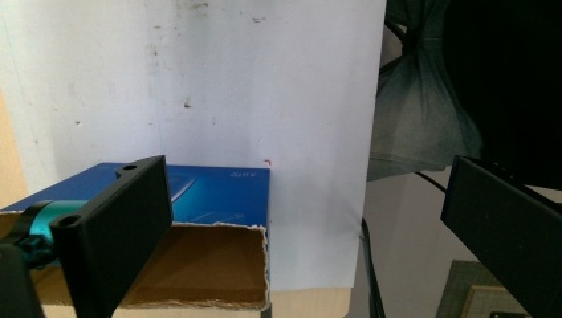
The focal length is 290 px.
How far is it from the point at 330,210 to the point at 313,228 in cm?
4.0

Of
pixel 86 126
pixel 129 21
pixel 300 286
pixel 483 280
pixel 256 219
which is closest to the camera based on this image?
pixel 256 219

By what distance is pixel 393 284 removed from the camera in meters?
1.214

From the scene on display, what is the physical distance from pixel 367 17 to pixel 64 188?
41.0 centimetres

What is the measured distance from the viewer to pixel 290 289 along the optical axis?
0.468m

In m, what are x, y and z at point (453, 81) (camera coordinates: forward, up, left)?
(0.436, 0.118, -0.267)

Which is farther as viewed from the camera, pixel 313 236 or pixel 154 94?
pixel 313 236

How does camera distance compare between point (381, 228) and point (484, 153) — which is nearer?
point (484, 153)

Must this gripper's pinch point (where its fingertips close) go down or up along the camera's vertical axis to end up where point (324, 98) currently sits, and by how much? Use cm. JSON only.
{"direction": "up", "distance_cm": 8.7}

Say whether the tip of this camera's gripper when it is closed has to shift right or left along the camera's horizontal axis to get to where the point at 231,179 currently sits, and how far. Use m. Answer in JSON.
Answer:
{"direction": "left", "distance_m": 0.072}

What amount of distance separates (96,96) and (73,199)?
161 millimetres

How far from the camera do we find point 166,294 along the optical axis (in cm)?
30.1

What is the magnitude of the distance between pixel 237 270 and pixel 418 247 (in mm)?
1053

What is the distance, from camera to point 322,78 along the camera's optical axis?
0.380 meters

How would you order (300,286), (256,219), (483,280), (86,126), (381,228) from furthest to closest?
(483,280), (381,228), (300,286), (86,126), (256,219)

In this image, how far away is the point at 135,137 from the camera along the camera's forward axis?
396 millimetres

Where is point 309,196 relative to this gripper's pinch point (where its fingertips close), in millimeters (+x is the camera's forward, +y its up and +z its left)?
(313, -50, -33)

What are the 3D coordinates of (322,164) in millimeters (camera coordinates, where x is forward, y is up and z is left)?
(412, -10, -62)

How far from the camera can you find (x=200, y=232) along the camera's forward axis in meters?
0.408

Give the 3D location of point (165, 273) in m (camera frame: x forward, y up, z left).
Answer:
(0.330, -0.134, 0.133)

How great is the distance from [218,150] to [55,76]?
23.1 centimetres

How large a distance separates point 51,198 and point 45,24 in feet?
0.744

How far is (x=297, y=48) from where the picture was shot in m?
0.369

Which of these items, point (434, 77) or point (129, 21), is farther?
point (434, 77)

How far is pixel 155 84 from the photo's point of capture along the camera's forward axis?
377mm

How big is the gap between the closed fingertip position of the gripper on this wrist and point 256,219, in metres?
0.166

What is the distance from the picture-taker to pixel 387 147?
0.484 meters
